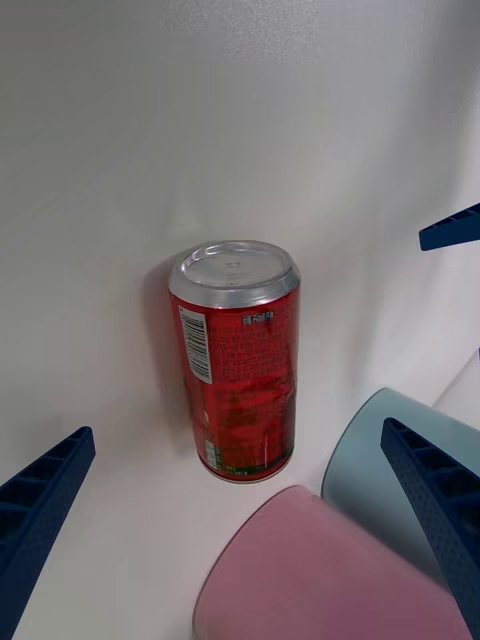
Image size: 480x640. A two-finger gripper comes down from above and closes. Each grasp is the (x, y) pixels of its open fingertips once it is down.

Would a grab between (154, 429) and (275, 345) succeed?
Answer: Yes

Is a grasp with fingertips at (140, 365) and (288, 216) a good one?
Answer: Yes

